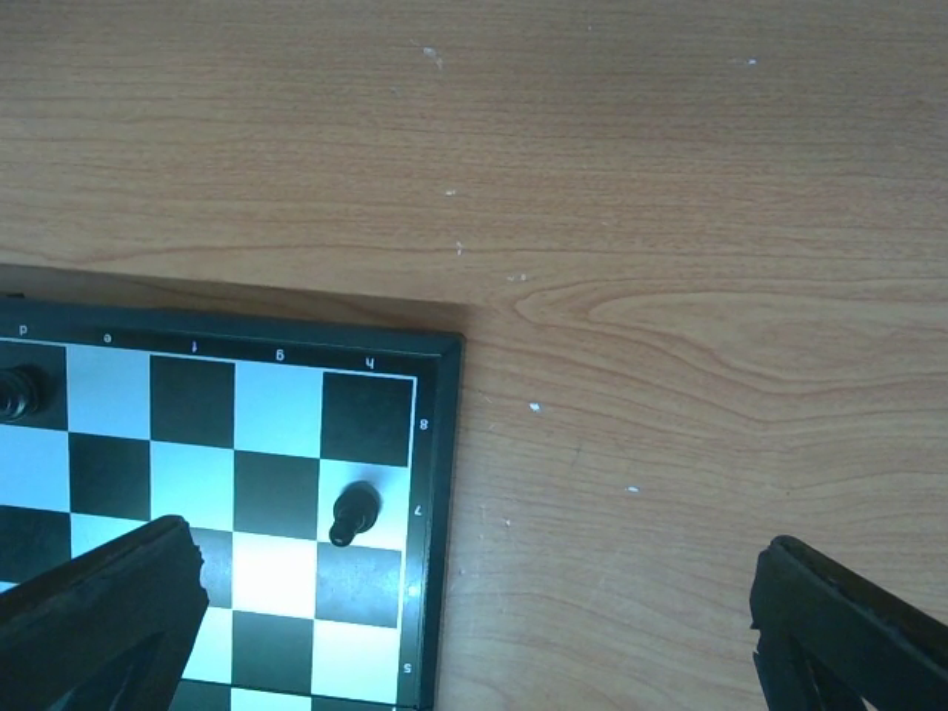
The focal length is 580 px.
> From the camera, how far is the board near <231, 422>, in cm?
Approximately 20.5 cm
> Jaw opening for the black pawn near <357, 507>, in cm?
Approximately 1.5 cm
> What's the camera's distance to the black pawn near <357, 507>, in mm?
Approximately 201 mm
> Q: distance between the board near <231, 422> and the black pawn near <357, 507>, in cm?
Approximately 5.4 cm
